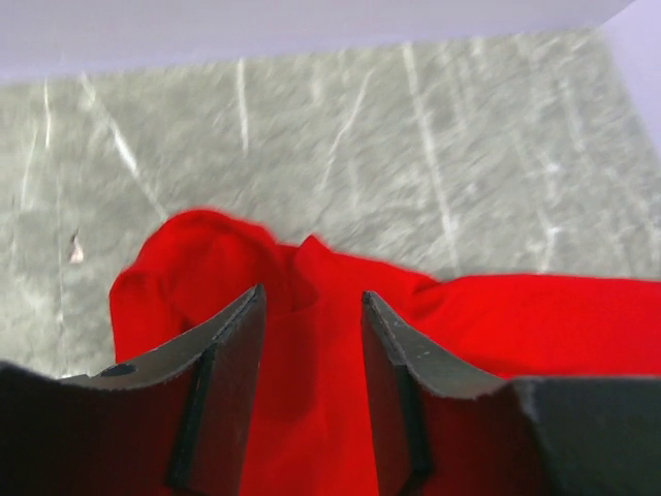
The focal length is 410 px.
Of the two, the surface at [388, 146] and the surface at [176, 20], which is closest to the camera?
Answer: The surface at [176, 20]
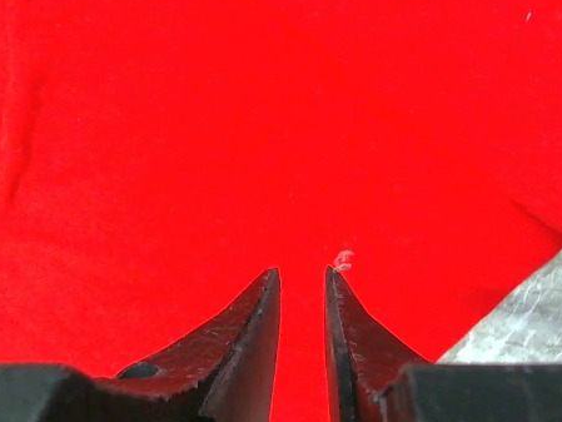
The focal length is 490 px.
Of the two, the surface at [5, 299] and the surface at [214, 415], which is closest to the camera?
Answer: The surface at [214, 415]
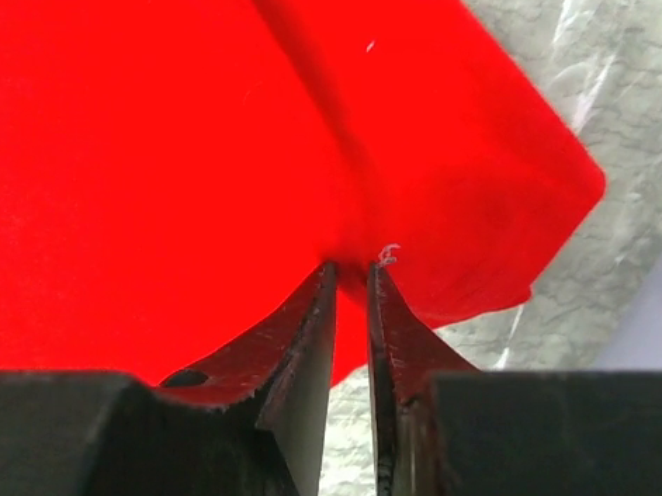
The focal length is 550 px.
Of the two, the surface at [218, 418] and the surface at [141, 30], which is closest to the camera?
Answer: The surface at [218, 418]
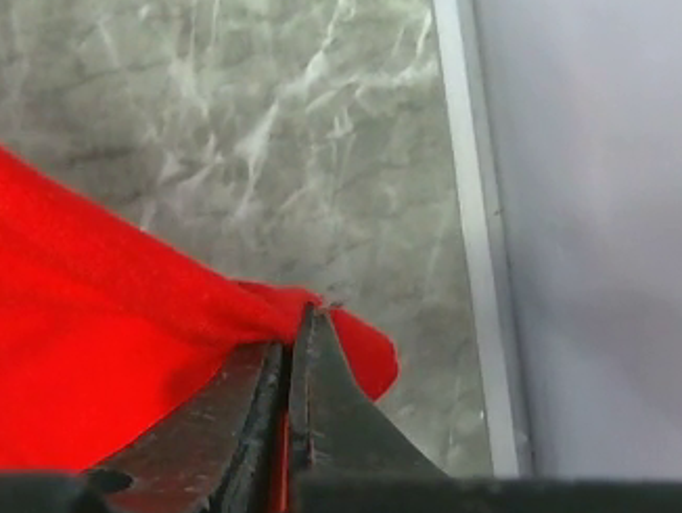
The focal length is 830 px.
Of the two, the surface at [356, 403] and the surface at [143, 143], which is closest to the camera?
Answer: The surface at [356, 403]
